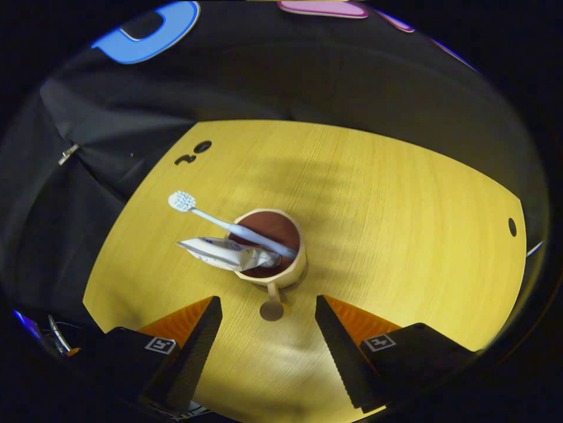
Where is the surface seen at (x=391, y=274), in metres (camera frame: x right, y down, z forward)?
(0.161, 0.100, 0.226)

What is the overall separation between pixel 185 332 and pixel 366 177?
0.357 meters

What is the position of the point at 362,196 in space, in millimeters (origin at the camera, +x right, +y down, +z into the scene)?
(138, -29, 302)

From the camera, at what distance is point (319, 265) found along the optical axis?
0.832 feet

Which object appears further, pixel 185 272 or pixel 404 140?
pixel 404 140

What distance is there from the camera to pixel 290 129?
432mm

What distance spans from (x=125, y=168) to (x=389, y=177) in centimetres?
88.7

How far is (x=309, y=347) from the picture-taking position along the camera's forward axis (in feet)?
0.624

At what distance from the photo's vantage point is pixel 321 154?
0.369 metres

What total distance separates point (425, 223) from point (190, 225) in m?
0.421

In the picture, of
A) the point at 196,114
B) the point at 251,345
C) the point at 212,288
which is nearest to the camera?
the point at 251,345

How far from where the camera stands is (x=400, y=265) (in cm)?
23.0

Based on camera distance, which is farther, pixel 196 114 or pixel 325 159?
pixel 196 114

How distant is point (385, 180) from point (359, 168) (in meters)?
0.055

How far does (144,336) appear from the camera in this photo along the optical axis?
0.183 ft

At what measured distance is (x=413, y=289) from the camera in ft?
0.672

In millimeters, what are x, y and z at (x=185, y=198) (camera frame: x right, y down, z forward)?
(-73, -12, 131)

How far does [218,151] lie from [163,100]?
0.890 feet

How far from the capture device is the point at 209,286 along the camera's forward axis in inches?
10.09

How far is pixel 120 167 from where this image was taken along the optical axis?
547 mm

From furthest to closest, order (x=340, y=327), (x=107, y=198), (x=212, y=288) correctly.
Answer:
(x=107, y=198), (x=212, y=288), (x=340, y=327)

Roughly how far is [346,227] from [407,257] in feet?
0.372

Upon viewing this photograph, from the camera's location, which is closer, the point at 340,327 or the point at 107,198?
the point at 340,327
